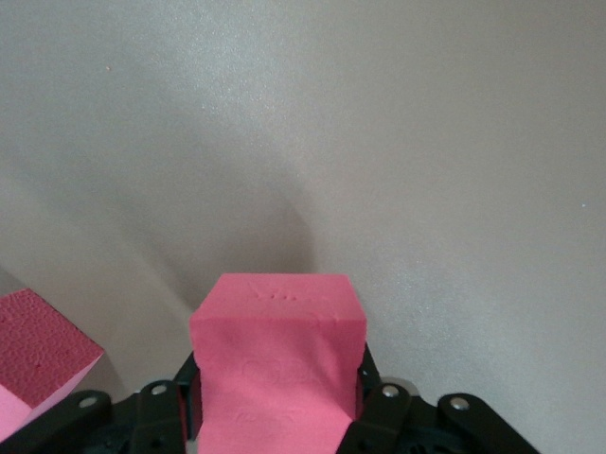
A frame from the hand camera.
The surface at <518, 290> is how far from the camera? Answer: 8.8 in
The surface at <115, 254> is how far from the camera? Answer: 8.5 in
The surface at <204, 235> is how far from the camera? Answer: 8.4 in
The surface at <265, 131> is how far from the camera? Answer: 8.1 in
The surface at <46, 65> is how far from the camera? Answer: 7.8 in
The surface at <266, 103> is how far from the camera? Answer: 8.0 in
